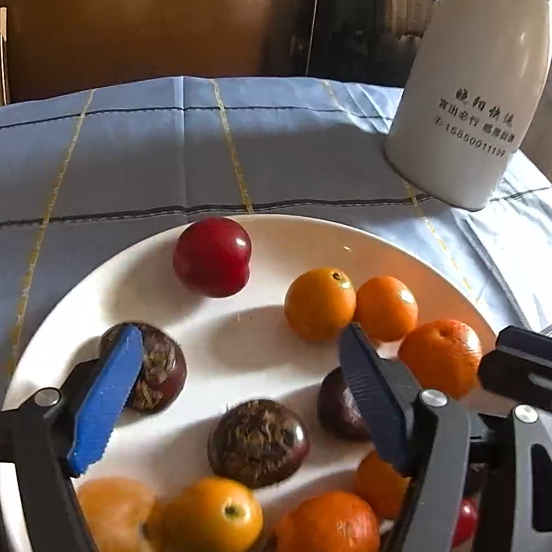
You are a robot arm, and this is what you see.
Which is closer: the red plum, the white plate? Tell me briefly.

I'd say the red plum.

Which sits in front relative to the camera, the chestnut or the tall white jug? Tell me briefly.

The closer one is the chestnut.

In this image, is the red plum narrower than 0.017 m?

No.

How much is the distance from the tall white jug near (475,87) to the red plum near (213,256)? Tell me briefly.

0.258 m or so.

